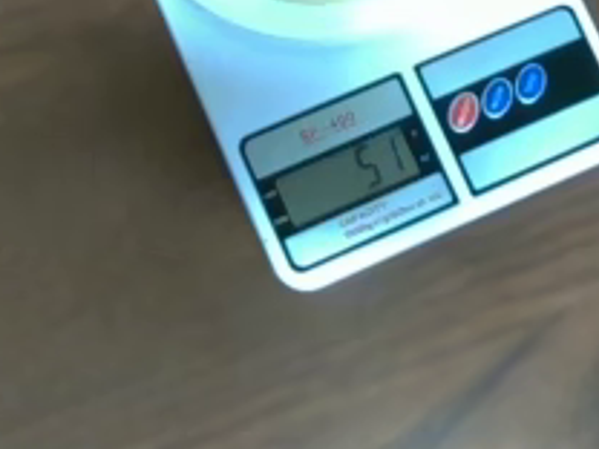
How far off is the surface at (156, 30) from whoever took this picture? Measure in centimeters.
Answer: 38.9
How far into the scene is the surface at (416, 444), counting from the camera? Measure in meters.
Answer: 0.344
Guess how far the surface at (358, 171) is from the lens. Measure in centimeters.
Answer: 35.2
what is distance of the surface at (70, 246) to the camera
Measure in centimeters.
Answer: 37.0
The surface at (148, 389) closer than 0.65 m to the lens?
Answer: yes
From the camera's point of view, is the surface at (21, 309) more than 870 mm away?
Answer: no
